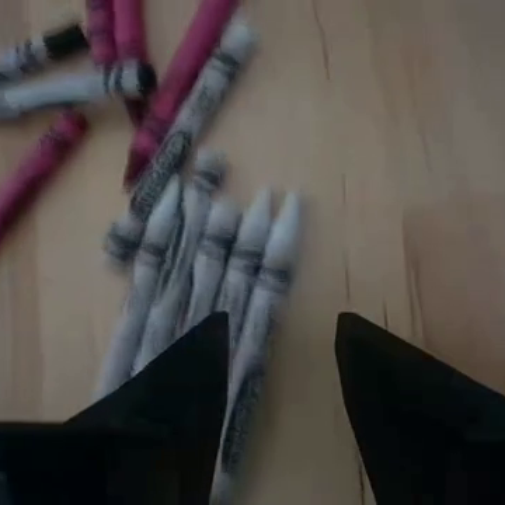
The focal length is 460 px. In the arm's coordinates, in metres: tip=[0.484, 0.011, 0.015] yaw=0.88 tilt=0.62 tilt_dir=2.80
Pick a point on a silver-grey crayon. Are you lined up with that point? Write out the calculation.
Silver-grey crayon: pixel (234, 51)
Spot straight below the gripper: (295, 338)
Offset right in the image ≈ -0.014 m
Offset up in the image ≈ 0.082 m
Image right, in the arm's axes = (cos(yaw), sin(yaw)) = (cos(0.88), sin(0.88)) = (0.637, 0.771)
Image up, in the arm's axes = (-sin(yaw), cos(yaw)) = (-0.771, 0.637)
Move = offset right × image right + offset up × image up = -0.014 × (0.637, 0.771) + 0.082 × (-0.771, 0.637) = (-0.072, 0.041) m
New position = tip + move = (0.484, 0.011) + (-0.072, 0.041) = (0.412, 0.052) m
Distance to move = √((-0.072)² + 0.041²) = 0.083 m
Lined up (within 0.02 m)? 0.083 ≥ 0.02, so no
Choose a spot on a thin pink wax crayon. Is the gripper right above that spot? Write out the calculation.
Thin pink wax crayon: pixel (20, 190)
Spot straight below the gripper: (295, 338)
Offset right in the image ≈ -0.084 m
Offset up in the image ≈ 0.046 m
Image right, in the arm's axes = (cos(yaw), sin(yaw)) = (cos(0.88), sin(0.88)) = (0.637, 0.771)
Image up, in the arm's axes = (-sin(yaw), cos(yaw)) = (-0.771, 0.637)
Move = offset right × image right + offset up × image up = -0.084 × (0.637, 0.771) + 0.046 × (-0.771, 0.637) = (-0.089, -0.035) m
New position = tip + move = (0.484, 0.011) + (-0.089, -0.035) = (0.395, -0.024) m
Distance to move = √((-0.089)² + (-0.035)²) = 0.096 m
Lined up (within 0.02 m)? 0.096 ≥ 0.02, so no
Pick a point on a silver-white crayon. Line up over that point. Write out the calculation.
Silver-white crayon: pixel (117, 369)
Spot straight below the gripper: (295, 338)
Offset right in the image ≈ -0.049 m
Offset up in the image ≈ -0.008 m
Image right, in the arm's axes = (cos(yaw), sin(yaw)) = (cos(0.88), sin(0.88)) = (0.637, 0.771)
Image up, in the arm's axes = (-sin(yaw), cos(yaw)) = (-0.771, 0.637)
Move = offset right × image right + offset up × image up = -0.049 × (0.637, 0.771) + (-0.008) × (-0.771, 0.637) = (-0.025, -0.043) m
New position = tip + move = (0.484, 0.011) + (-0.025, -0.043) = (0.459, -0.032) m
Distance to move = √((-0.025)² + (-0.043)²) = 0.050 m
Lined up already (within 0.02 m)? 0.050 ≥ 0.02, so no
